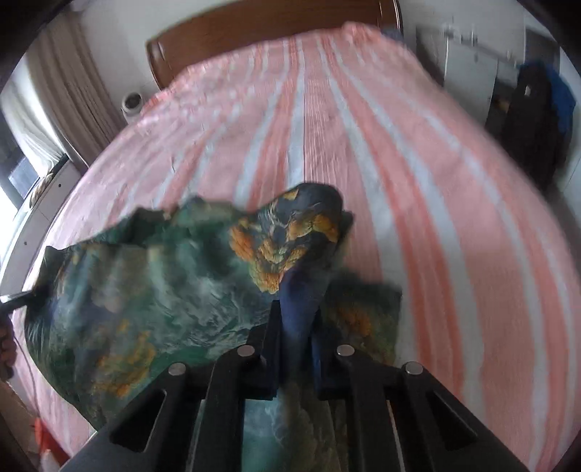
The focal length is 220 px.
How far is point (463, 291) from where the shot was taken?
0.18 meters

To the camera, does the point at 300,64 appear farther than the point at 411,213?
Yes

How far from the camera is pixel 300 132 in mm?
410

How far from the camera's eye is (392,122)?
14.99 inches

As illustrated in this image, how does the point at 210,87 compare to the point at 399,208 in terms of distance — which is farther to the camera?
the point at 210,87

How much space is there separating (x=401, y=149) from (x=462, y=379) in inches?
13.54

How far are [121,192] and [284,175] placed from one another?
425 mm

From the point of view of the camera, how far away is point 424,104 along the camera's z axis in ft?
1.36

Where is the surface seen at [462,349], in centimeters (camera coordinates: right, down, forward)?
(16.0, 9.4, 14.7)

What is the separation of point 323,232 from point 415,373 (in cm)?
9.2

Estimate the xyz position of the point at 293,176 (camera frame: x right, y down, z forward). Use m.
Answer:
(0.002, -0.108, 0.325)

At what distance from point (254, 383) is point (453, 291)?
0.21 metres

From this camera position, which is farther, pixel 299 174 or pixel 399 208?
pixel 299 174

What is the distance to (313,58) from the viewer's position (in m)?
0.86

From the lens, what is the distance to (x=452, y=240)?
0.682ft

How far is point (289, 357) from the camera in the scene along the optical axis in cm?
9.2

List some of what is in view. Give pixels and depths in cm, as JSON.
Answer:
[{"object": "bed", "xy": [435, 163], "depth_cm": 28.0}]

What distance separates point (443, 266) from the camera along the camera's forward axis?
196 millimetres
